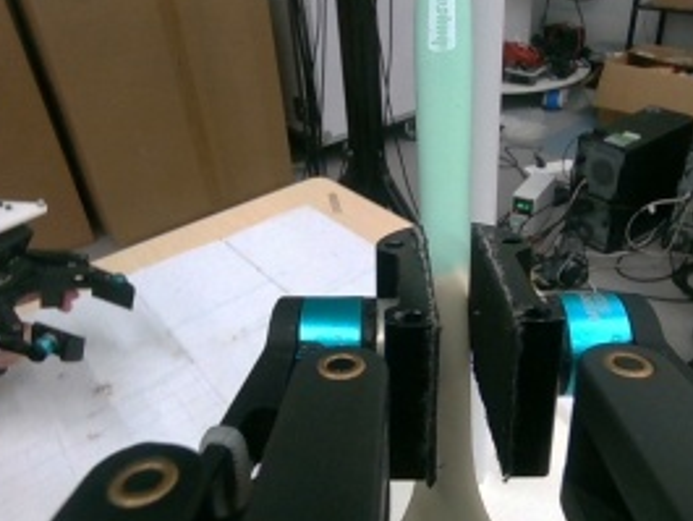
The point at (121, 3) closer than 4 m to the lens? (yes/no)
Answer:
Yes.
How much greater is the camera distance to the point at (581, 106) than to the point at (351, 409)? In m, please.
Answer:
2.69
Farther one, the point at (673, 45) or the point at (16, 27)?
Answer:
point at (673, 45)
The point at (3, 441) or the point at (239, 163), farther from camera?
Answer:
point at (239, 163)
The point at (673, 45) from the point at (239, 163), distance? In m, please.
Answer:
2.21
